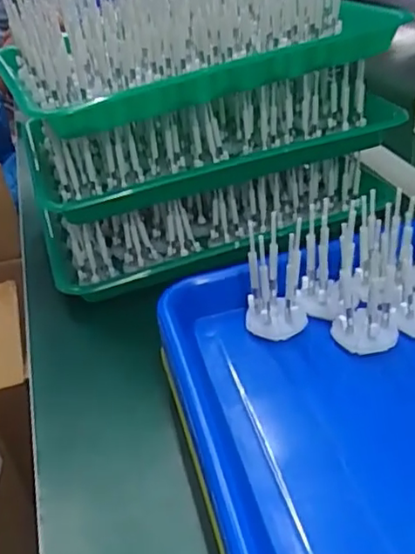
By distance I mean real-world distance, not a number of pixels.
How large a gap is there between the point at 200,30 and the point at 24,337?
475mm

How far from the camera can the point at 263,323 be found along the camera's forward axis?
37.9 cm

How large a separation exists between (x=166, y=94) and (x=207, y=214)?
0.577ft

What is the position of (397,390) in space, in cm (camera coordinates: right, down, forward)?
(11.0, 6.6, 34.4)

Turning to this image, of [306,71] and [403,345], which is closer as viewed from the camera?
[403,345]

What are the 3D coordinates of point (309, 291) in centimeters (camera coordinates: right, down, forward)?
(6.9, 1.0, 40.3)

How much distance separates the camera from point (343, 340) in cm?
36.6

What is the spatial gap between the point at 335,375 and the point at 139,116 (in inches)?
9.48

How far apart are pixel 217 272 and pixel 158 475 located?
141 millimetres

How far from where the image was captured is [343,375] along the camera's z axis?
0.356m

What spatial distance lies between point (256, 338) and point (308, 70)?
0.238 meters

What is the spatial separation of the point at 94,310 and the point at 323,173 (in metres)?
0.250

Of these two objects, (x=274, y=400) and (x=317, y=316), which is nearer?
(x=274, y=400)

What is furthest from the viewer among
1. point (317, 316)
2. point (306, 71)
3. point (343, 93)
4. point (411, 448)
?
point (343, 93)

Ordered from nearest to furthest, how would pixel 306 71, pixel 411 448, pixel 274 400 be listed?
pixel 411 448 → pixel 274 400 → pixel 306 71

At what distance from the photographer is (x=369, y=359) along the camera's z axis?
14.15 inches

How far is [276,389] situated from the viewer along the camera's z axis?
0.359 metres

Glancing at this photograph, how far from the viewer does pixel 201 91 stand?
448 mm

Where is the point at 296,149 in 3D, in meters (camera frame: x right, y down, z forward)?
(0.076, -0.108, 0.510)

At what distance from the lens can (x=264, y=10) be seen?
20.98 inches

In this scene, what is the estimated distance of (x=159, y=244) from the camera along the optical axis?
578mm

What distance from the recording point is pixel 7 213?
1001 millimetres
